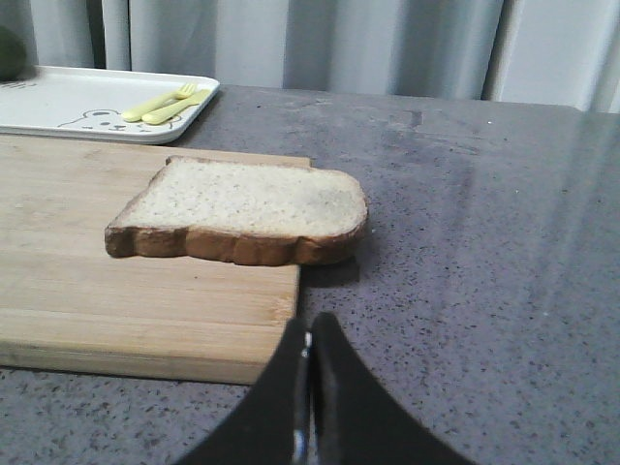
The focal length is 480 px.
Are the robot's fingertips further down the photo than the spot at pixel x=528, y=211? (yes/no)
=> Yes.
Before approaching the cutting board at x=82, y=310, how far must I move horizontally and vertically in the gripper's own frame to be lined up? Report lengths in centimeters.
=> You'd move 10.4 cm left and 4.2 cm down.
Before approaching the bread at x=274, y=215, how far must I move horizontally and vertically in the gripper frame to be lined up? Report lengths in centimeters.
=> Shift 2.3 cm left and 2.2 cm down.
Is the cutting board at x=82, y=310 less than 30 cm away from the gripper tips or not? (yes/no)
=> yes
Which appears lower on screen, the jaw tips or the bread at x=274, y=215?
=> In the image, the jaw tips appear lower than the bread at x=274, y=215.
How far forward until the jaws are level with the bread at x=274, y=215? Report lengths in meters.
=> The bread at x=274, y=215 is 0.158 m ahead.
